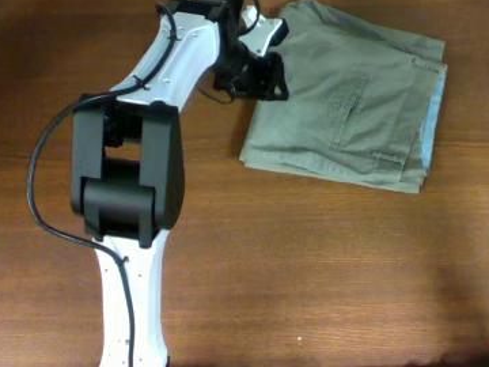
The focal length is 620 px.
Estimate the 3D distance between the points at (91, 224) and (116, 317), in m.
0.11
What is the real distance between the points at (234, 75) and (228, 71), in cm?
1.3
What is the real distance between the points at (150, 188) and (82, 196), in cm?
6.5
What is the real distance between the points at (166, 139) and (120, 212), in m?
0.09
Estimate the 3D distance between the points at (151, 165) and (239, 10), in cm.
33.8
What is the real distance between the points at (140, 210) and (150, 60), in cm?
15.6
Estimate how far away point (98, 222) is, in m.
0.59
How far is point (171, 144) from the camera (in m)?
0.56
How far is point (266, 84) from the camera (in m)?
0.87
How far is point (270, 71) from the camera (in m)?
0.88
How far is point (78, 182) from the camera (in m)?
0.57
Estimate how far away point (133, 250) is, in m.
0.59
